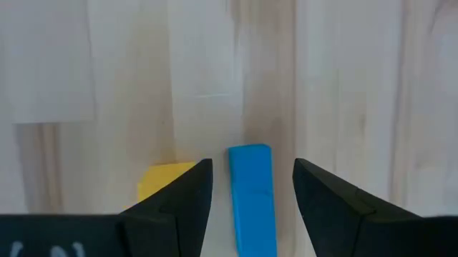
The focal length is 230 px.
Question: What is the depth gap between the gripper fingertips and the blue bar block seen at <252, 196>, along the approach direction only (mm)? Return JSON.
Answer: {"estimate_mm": 21}

